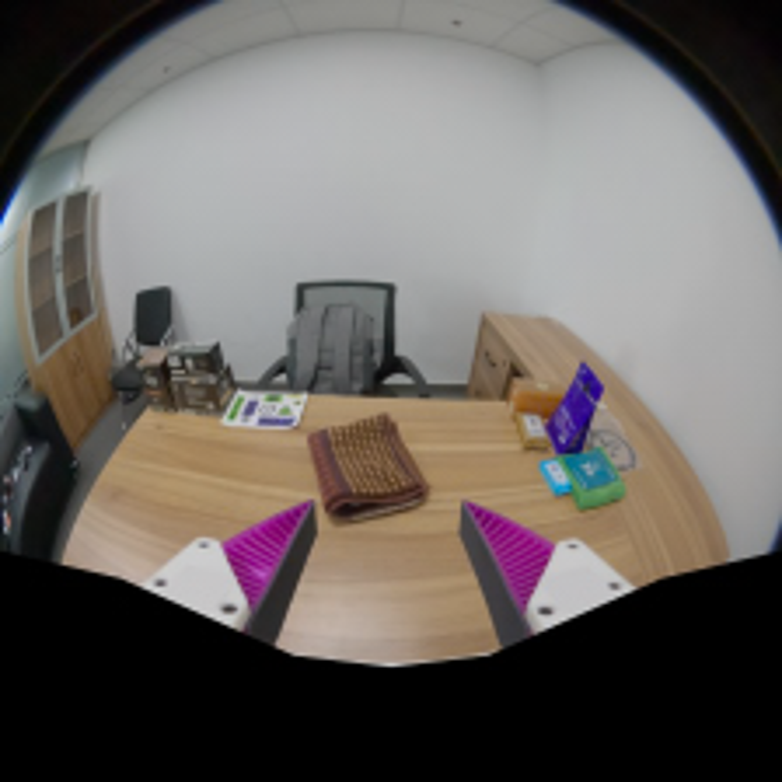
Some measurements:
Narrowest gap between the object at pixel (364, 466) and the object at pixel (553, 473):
24 cm
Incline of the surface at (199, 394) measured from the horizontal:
86°
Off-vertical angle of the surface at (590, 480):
87°
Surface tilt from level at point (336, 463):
13°
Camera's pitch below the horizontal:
34°
